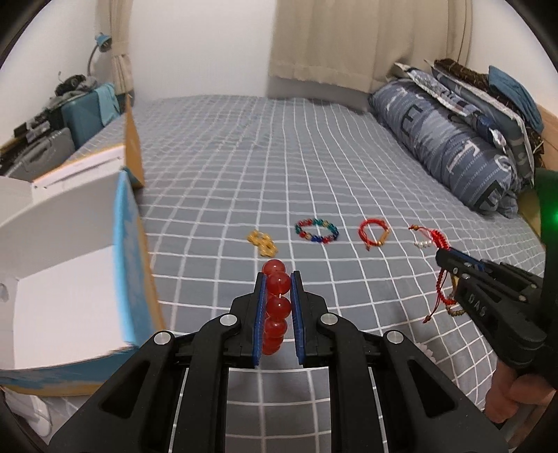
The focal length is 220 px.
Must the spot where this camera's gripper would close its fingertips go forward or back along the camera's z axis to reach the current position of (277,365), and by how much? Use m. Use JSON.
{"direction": "forward", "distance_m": 0.058}

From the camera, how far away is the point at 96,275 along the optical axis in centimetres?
22.5

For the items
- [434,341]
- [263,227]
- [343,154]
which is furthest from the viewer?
[343,154]

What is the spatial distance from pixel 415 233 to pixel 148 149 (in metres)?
0.786

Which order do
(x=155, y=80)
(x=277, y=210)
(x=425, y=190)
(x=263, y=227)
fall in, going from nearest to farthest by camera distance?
(x=263, y=227) < (x=277, y=210) < (x=425, y=190) < (x=155, y=80)

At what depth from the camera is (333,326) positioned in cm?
7.0

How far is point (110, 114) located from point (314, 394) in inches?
54.90

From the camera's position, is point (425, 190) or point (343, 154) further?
point (343, 154)

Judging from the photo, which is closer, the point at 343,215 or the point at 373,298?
the point at 373,298

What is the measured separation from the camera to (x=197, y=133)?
2.253 feet

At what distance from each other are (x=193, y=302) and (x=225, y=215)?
0.543 feet

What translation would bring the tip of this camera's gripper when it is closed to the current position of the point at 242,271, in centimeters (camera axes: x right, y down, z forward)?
(-4.6, 2.1, 14.2)

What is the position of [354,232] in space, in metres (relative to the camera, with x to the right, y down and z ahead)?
(0.133, 0.006, 0.354)

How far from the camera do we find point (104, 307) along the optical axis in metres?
0.197

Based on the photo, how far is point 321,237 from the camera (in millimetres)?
328

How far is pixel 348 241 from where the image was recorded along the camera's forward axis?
0.334 m

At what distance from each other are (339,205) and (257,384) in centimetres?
34.5

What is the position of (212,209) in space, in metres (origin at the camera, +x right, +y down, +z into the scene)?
(-0.115, -0.034, 0.366)

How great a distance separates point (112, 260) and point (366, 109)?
4.458 ft

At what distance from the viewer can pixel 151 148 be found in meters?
0.586

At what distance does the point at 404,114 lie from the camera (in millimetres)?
725

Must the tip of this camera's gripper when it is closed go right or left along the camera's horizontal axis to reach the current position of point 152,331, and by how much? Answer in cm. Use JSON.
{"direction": "left", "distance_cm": 10.5}

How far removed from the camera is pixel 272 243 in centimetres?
30.7

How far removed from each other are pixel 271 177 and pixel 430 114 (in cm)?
72.2

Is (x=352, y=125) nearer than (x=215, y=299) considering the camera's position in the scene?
No

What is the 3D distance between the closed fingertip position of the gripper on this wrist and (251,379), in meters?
0.125

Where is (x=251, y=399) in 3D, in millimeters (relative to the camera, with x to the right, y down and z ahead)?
(-25, 163, 156)
